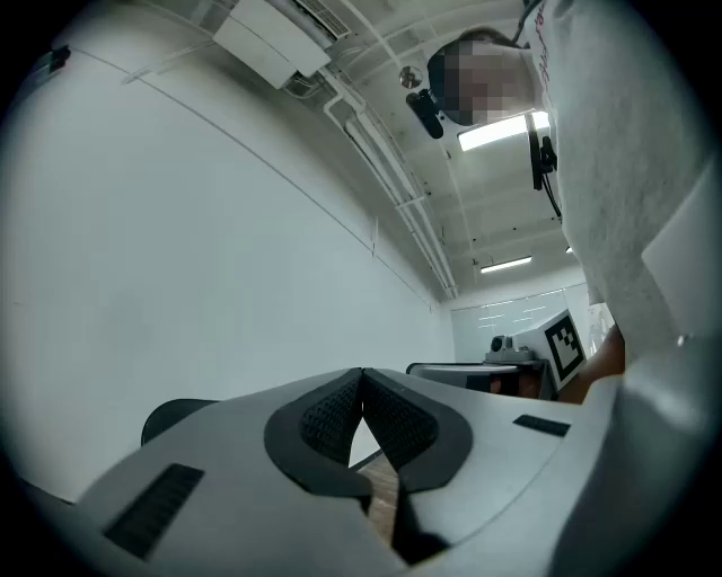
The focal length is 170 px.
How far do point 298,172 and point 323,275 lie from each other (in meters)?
0.837

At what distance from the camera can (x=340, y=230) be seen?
4.739 ft

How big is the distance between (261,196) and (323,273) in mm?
634

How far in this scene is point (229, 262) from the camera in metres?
0.666

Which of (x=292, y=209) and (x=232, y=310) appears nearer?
(x=232, y=310)

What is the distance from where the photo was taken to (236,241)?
0.705m

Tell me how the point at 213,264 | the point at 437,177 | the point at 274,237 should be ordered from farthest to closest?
the point at 437,177
the point at 274,237
the point at 213,264

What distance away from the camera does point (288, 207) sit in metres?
1.011

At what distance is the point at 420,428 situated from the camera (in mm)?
61

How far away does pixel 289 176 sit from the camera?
3.439ft

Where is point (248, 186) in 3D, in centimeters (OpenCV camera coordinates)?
(-64.1, -57.7, 78.1)

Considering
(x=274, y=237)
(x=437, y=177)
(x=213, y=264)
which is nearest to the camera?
(x=213, y=264)

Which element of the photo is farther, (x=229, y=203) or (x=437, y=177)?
(x=437, y=177)

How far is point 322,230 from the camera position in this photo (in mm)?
1252

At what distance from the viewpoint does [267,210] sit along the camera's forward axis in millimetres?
877

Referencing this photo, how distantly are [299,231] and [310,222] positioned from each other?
14.6 centimetres

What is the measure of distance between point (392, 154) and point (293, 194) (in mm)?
967

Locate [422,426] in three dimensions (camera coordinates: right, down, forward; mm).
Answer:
(27, 62, 61)

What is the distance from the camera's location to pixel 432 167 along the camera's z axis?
7.194 feet

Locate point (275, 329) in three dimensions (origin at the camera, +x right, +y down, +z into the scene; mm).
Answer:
(-440, 217, 809)

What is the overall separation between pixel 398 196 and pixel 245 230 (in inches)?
62.82

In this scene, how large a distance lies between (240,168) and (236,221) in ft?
1.187

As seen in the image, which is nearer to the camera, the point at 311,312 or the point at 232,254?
the point at 232,254
